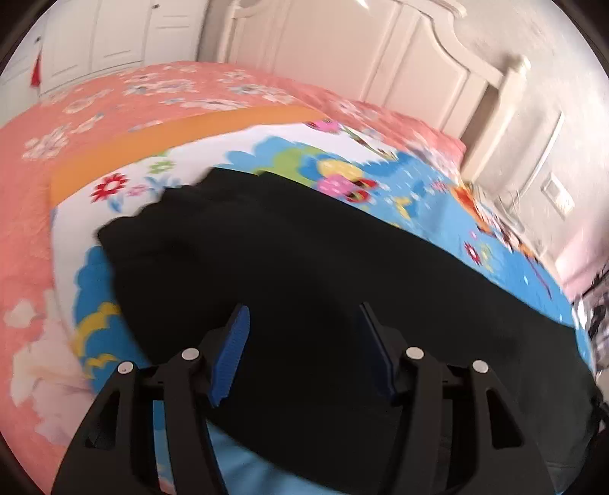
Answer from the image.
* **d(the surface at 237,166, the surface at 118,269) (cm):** 17.9
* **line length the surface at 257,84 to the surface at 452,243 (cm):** 83.8
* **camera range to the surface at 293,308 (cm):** 13.8
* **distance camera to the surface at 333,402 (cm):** 11.3
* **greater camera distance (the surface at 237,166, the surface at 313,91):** surface at 313,91
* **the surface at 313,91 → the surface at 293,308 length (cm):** 83.1
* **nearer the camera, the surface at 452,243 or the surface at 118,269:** surface at 118,269
